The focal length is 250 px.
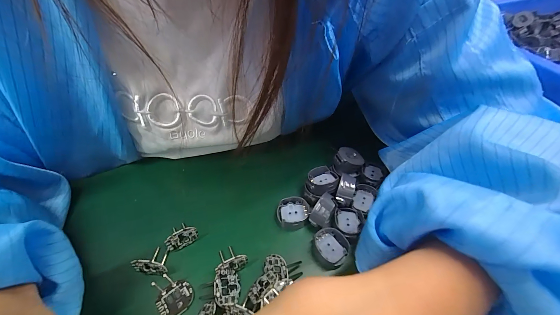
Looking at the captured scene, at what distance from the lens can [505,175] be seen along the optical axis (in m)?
0.124

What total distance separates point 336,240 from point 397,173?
74 mm

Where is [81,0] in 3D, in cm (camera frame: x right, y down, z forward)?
(-11.6, -9.1, 14.7)

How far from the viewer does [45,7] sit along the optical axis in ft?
0.484

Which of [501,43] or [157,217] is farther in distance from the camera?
[157,217]

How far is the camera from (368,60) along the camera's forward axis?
206mm

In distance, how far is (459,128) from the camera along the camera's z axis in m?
0.148

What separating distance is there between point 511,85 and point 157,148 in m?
0.280

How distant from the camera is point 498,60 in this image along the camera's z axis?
0.549ft

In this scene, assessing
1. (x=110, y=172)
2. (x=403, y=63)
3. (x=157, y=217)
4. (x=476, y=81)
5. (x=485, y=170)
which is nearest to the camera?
(x=485, y=170)

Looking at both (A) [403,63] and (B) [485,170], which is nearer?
(B) [485,170]

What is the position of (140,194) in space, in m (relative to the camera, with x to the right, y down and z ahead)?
(-0.132, 0.035, 0.239)

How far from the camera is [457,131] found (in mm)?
147

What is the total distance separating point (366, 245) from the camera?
131 mm

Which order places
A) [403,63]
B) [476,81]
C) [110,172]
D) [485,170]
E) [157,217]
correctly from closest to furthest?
[485,170], [476,81], [403,63], [157,217], [110,172]

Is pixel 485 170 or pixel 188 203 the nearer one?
pixel 485 170

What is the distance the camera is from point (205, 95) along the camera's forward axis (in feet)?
0.685

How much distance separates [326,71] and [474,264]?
0.491ft

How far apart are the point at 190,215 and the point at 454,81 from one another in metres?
0.227

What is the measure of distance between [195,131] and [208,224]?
8.3 centimetres

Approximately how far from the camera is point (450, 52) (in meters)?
0.165

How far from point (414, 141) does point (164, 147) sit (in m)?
0.215

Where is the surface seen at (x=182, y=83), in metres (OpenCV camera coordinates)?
(-0.079, -0.059, 0.203)
